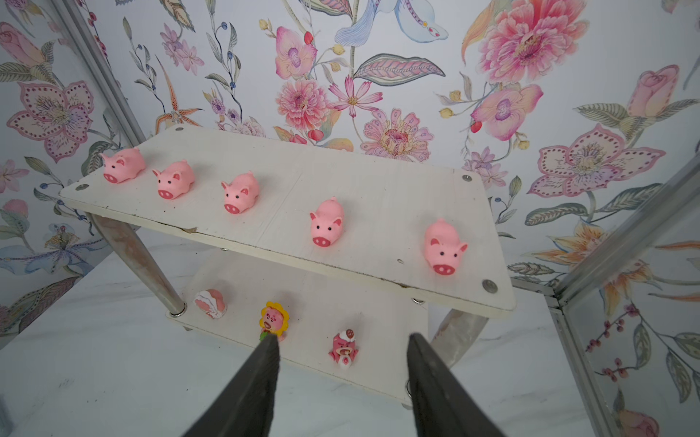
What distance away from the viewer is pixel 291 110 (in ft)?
1.791

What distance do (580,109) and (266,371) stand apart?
57.5 centimetres

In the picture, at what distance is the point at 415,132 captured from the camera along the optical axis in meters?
0.508

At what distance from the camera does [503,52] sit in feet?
1.284

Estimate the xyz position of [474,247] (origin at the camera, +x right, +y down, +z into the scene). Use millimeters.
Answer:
(133, 36, 246)

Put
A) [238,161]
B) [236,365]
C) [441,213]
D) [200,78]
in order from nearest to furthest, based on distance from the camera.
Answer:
1. [441,213]
2. [238,161]
3. [236,365]
4. [200,78]

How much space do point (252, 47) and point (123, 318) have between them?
605 millimetres

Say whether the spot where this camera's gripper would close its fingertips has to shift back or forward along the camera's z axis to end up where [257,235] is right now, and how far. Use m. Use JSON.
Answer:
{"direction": "forward", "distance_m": 0.155}

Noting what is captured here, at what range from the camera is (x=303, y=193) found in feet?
0.989

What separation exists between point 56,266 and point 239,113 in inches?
22.15

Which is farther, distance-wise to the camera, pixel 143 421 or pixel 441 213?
pixel 143 421

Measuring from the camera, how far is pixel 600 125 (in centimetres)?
41.4

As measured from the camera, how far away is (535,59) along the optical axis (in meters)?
0.386

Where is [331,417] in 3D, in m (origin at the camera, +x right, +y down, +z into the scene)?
(-0.018, 0.339, 0.426)

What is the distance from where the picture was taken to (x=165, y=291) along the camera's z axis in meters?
0.427

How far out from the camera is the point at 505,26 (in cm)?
37.2

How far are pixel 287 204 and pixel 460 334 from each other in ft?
0.750

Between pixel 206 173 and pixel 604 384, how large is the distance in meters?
0.830

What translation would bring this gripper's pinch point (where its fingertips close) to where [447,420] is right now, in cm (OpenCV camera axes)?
(2.8, 0.2, -3.0)

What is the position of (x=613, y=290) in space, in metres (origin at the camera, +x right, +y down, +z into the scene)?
(0.583, 0.163, 0.525)

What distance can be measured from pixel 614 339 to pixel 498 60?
57.2 cm

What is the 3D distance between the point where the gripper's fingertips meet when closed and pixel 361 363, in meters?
0.388

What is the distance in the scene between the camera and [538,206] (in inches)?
20.84

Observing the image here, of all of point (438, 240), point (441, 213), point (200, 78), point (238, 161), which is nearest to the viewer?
point (438, 240)

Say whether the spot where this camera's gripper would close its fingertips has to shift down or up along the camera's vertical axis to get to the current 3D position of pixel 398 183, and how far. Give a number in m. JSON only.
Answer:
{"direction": "up", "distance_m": 0.083}

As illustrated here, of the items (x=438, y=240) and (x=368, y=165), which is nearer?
(x=438, y=240)

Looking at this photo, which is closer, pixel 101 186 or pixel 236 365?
pixel 101 186
